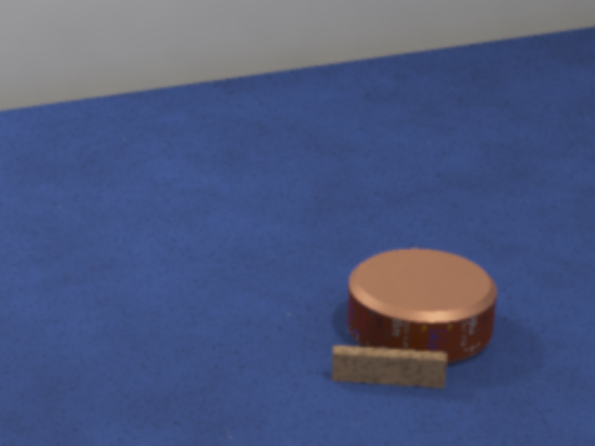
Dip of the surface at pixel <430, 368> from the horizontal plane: 88°
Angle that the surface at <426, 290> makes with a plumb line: 90°
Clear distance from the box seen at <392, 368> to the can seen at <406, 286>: 1.1cm
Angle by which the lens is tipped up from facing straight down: 64°
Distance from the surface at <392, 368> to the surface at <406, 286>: 5.6cm
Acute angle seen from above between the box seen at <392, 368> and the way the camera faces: 86°
